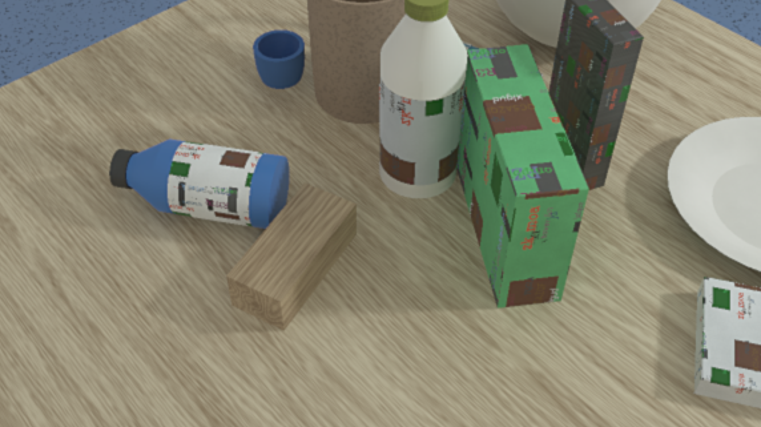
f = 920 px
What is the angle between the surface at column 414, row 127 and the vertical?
0 deg
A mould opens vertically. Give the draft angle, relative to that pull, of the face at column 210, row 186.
41 deg
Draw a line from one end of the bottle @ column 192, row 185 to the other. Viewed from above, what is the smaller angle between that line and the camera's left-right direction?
12 deg
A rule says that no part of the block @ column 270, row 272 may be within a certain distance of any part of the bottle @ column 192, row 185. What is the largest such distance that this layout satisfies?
0.6 centimeters
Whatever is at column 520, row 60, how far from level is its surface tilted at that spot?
0 deg
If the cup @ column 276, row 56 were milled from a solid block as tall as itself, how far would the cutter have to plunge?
2.9 centimeters
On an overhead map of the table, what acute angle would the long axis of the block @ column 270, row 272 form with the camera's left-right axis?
61 deg
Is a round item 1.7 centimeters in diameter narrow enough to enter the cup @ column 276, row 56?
yes
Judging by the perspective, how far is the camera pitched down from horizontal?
48 deg
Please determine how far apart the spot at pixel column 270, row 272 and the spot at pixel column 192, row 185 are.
9.5 centimeters
